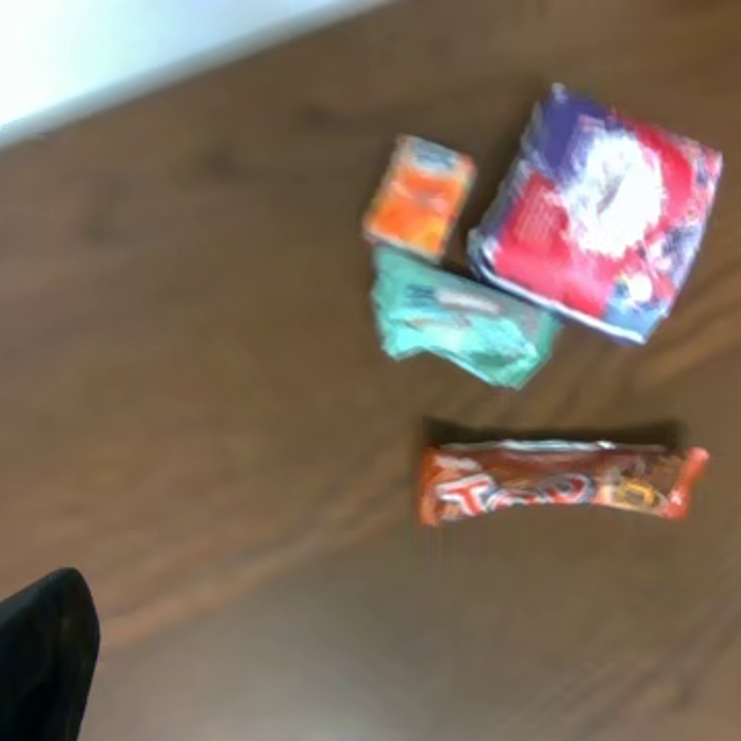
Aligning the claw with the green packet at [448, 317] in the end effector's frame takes 0.017m to the right and 0.073m down.
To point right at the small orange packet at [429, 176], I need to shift 0.006m to the right and 0.004m up.
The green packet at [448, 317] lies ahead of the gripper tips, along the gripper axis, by 0.321m.
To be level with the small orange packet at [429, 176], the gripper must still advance 0.378m.
